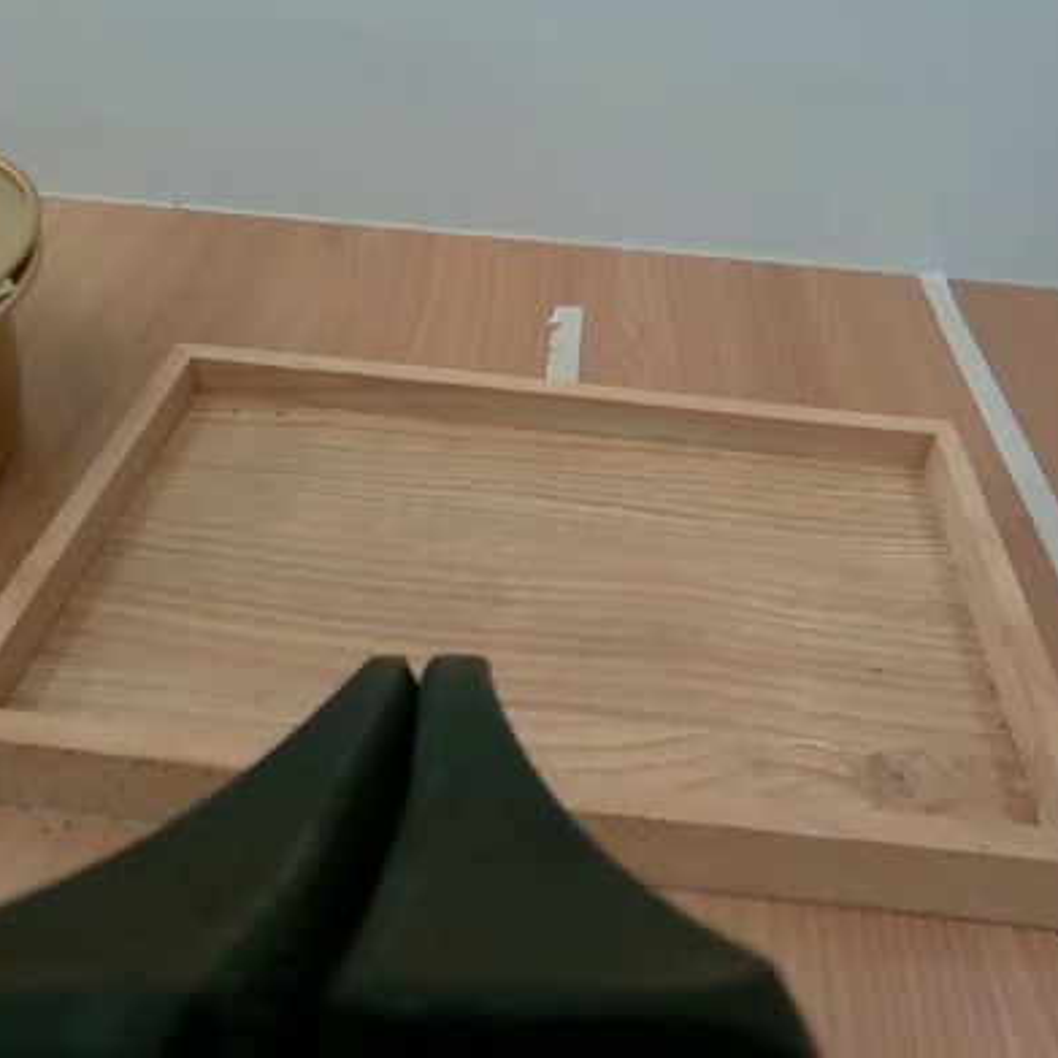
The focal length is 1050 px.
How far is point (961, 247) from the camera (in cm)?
47.4
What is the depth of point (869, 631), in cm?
28.9
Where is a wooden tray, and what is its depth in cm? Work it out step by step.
Pixel: (748, 612)
Opposite edges: (20, 570), (1053, 681)
Apparent span = √((1053 - 20)² + (681 - 570)²) = 1039 px
True span ≈ 26.2 cm
Depth = focal length · true span / apparent span = 1050 · 26.2 / 1039 = 26.5 cm
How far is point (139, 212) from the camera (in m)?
0.49
